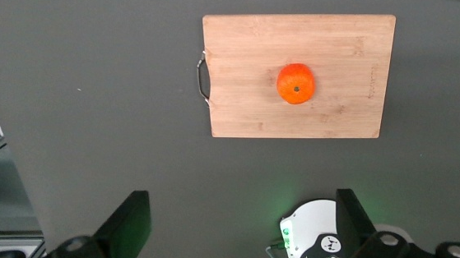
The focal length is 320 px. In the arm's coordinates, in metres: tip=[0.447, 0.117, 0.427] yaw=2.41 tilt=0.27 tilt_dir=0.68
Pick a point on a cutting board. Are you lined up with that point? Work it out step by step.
Cutting board: pixel (345, 48)
Spot straight below the gripper: (268, 40)
Error right in the image ~ 0.136 m
Error up in the image ~ -0.017 m
Image right, in the arm's axes = (cos(yaw), sin(yaw)) = (cos(2.41), sin(2.41)) = (-0.744, 0.668)
Image up, in the arm's axes = (-sin(yaw), cos(yaw)) = (-0.668, -0.744)
Move = error right * image right + error up * image up = 0.136 * (-0.744, 0.668) + (-0.017) * (-0.668, -0.744) = (-0.090, 0.103) m
Goal = tip + move = (0.447, 0.117) + (-0.090, 0.103) = (0.357, 0.220) m
Length of the move = sqrt((-0.090)**2 + 0.103**2) = 0.137 m
Lined up (within 0.02 m)? 0.137 >= 0.02, so no
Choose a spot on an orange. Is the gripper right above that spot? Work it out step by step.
Orange: pixel (295, 82)
Spot straight below the gripper: (268, 40)
Error right in the image ~ 0.047 m
Error up in the image ~ -0.060 m
Image right, in the arm's axes = (cos(yaw), sin(yaw)) = (cos(2.41), sin(2.41)) = (-0.744, 0.668)
Image up, in the arm's axes = (-sin(yaw), cos(yaw)) = (-0.668, -0.744)
Move = error right * image right + error up * image up = 0.047 * (-0.744, 0.668) + (-0.060) * (-0.668, -0.744) = (0.005, 0.076) m
Goal = tip + move = (0.447, 0.117) + (0.005, 0.076) = (0.452, 0.193) m
Length of the move = sqrt(0.005**2 + 0.076**2) = 0.076 m
Lined up (within 0.02 m)? 0.076 >= 0.02, so no
